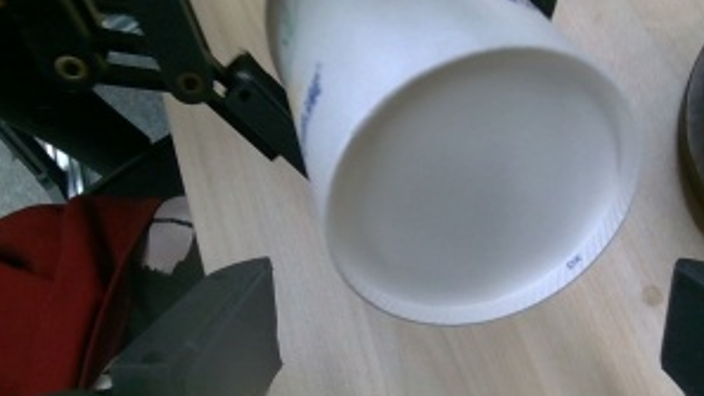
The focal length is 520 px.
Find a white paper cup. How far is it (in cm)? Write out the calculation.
Position in the image: (468, 133)
Opposite edges: (309, 165), (608, 80)
Span in pixels = sqrt((608 - 309)**2 + (165 - 80)**2) = 311 px
True span ~ 4.8 cm
Depth = focal length * true span / span in pixels = 520 * 4.8 / 311 = 8.0 cm
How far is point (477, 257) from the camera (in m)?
0.095
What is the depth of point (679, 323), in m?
0.092
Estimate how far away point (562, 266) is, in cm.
9.9
